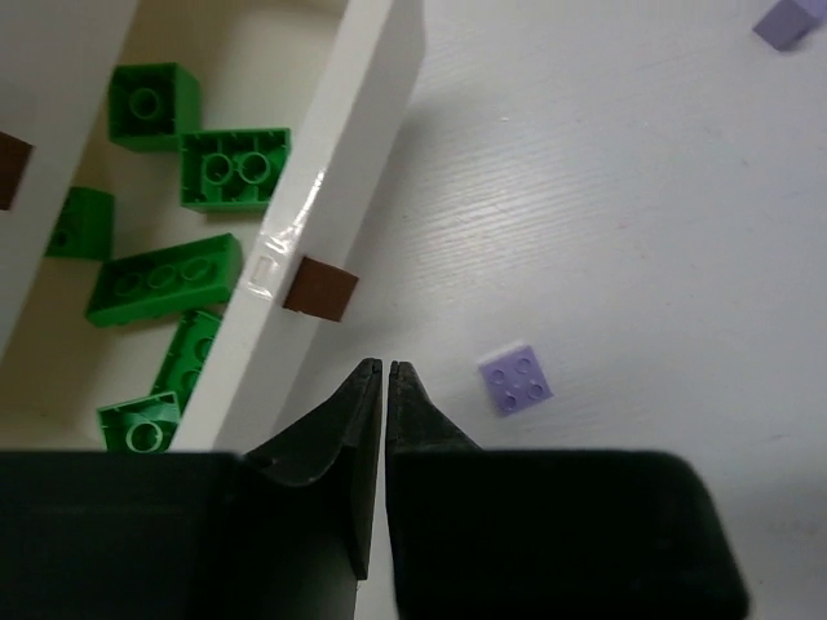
So if the drawer at (343, 61) were to go to where the purple lego at (514, 381) is, what's that move in the camera's left/right, up/down and forward/back? [cm] Roughly is fine.
right 8, down 12 and forward 12

Is the purple lego at (514, 381) too wide to fit between gripper fingers opened all the way to 1.4 cm? Return a boolean.
true

The purple lego at (514, 381) doesn't move. Which way, right or left, does the small green lego at (230, 168) need to travel in the image to reach it?
right

Relative to the drawer at (343, 61), which way is the small green brick at (188, 277) in the photo: right or left?
left

Quick one: in the image, is the drawer at (343, 61) down or up from the small green brick at (188, 277)?
up

